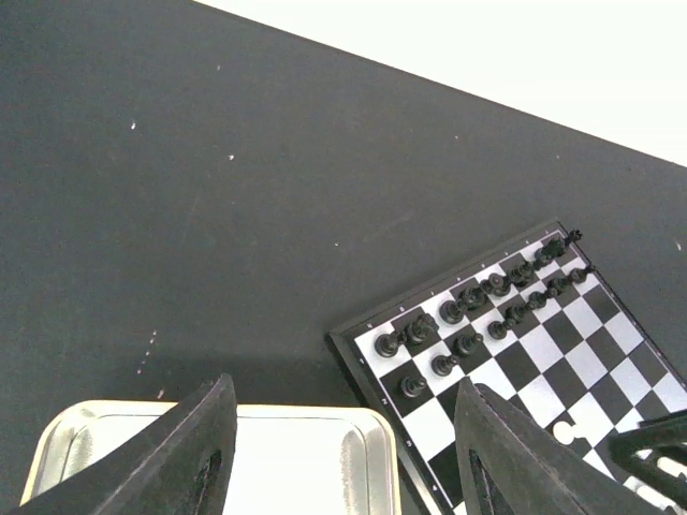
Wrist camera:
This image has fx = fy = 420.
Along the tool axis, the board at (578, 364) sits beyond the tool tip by 212 millimetres.
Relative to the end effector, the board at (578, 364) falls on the right.
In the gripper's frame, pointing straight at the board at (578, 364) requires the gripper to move down.
